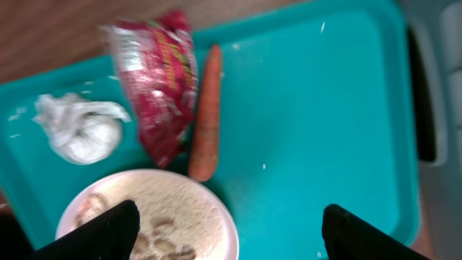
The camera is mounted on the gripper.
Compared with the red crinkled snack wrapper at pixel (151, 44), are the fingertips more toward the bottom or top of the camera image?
Bottom.
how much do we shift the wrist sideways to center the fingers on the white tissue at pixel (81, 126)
5.4 inches to the left.
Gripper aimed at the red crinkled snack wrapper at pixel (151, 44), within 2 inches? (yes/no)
No.
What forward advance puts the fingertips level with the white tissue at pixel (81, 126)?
Approx. 4.9 inches.
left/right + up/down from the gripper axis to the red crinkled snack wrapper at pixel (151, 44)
2.7 inches to the left, 2.0 inches up.
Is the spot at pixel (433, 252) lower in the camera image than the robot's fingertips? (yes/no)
Yes.
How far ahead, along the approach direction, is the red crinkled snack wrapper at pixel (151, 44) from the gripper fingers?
Approx. 5.6 inches.
